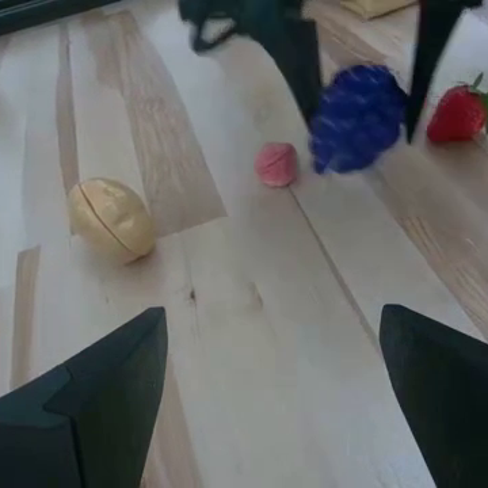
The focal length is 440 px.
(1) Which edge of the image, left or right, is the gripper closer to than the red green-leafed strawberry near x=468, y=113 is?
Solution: left
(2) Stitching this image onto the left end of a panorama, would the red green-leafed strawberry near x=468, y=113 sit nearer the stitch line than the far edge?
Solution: yes
